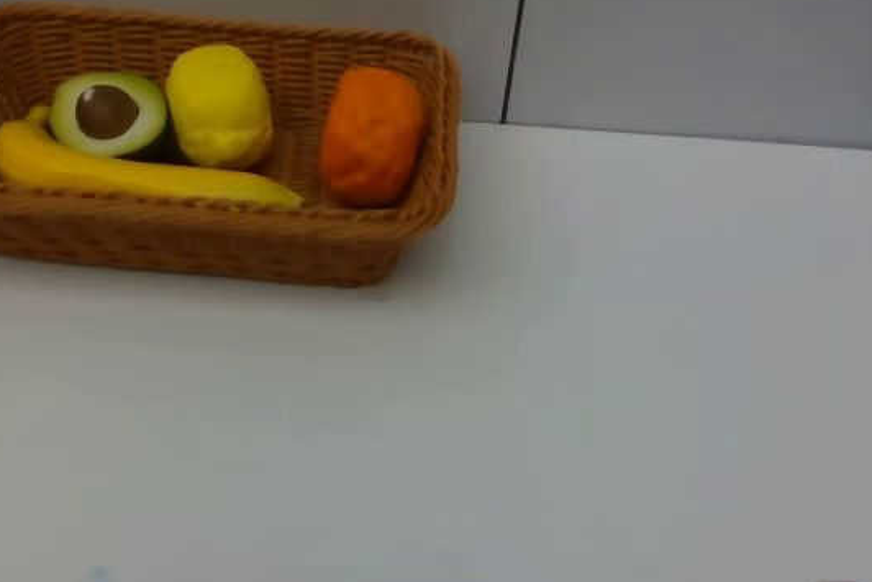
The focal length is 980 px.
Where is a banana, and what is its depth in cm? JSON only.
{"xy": [28, 159], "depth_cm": 54.2}
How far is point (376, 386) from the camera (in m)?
0.509
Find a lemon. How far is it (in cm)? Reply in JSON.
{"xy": [213, 87], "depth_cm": 55.2}
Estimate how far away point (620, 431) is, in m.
0.495
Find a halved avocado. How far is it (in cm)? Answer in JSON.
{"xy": [112, 115], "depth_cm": 55.9}
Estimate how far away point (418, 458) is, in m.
0.478
